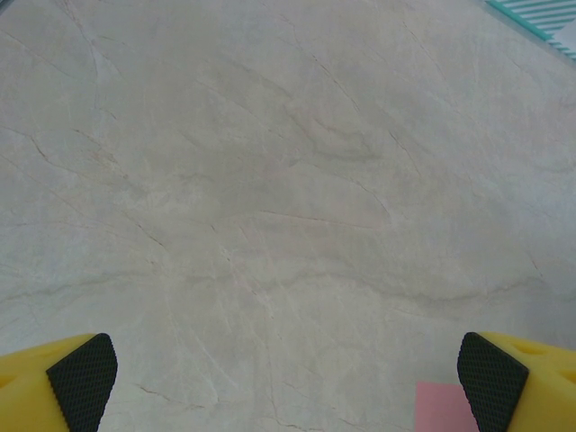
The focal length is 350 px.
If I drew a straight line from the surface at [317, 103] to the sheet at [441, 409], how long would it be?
28 cm
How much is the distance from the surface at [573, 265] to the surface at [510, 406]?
37 cm
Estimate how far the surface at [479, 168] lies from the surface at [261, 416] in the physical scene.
30 cm
